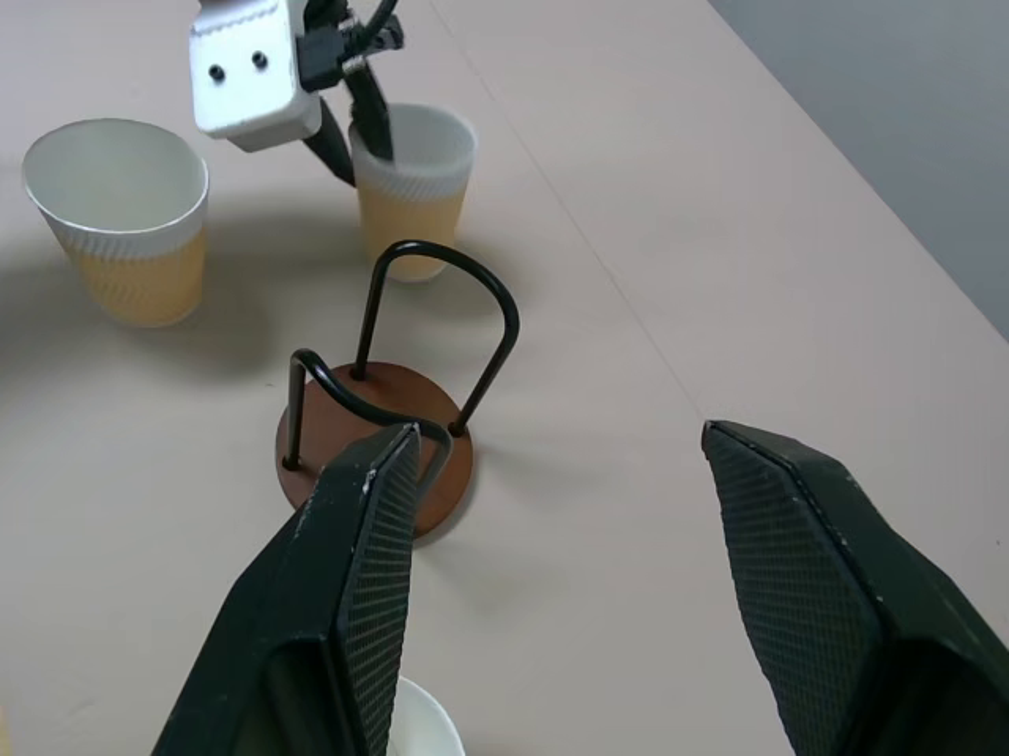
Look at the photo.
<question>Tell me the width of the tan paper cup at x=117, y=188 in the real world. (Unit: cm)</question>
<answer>roughly 7.5 cm</answer>
